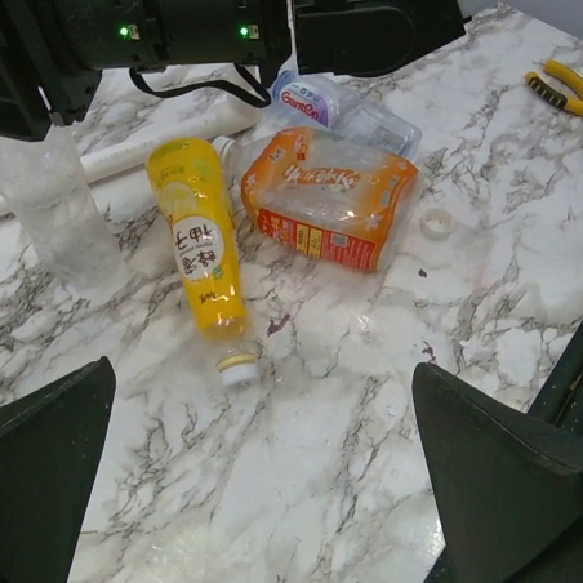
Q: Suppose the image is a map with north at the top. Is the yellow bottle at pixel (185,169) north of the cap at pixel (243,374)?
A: yes
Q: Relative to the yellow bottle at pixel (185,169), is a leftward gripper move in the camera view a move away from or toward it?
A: toward
